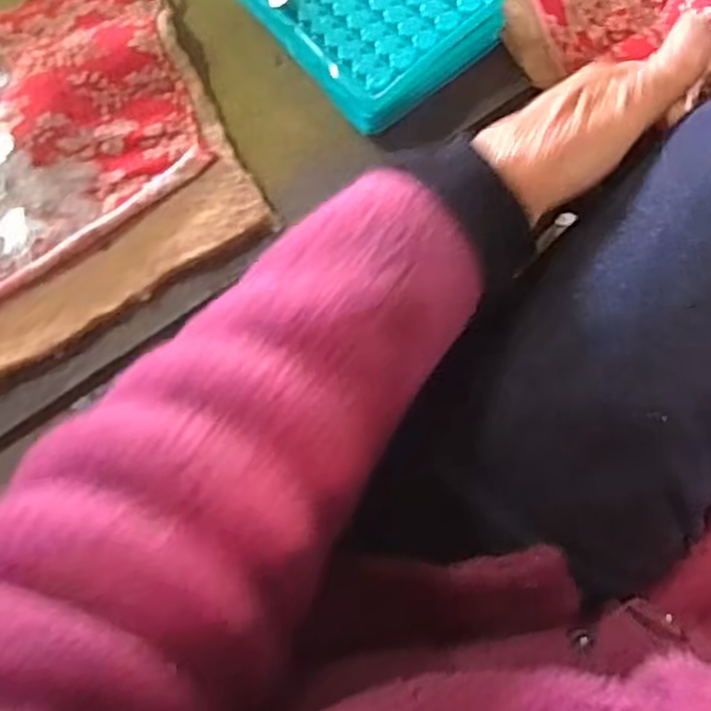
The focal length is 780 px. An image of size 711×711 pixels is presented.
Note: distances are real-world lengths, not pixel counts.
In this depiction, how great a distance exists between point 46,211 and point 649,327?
0.956 ft

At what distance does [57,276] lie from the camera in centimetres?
39.7

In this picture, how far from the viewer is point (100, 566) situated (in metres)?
0.25

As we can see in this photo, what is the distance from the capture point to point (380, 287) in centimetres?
29.0

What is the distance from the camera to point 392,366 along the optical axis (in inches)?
11.90

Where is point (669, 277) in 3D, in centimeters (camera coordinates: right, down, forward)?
(11.9, -2.9, 28.1)

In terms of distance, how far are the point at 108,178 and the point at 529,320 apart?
0.23 metres

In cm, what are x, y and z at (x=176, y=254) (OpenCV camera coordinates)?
(-8.3, -5.2, 38.9)

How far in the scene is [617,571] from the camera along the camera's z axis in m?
0.34

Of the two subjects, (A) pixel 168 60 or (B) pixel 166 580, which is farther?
(A) pixel 168 60

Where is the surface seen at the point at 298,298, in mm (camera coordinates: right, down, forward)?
(-19, -23, 288)

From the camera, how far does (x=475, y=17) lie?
0.37 meters

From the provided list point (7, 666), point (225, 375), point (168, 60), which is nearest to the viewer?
point (7, 666)

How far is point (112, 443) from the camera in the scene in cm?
26.9

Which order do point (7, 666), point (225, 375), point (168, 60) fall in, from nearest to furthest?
point (7, 666)
point (225, 375)
point (168, 60)

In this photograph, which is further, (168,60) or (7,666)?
(168,60)

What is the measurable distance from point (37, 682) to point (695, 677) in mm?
180

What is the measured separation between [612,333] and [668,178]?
0.212 feet

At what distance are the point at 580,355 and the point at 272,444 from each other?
121 millimetres

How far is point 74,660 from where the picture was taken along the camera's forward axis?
24.3 centimetres

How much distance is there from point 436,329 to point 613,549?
118 mm

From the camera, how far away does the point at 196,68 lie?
41.1 centimetres
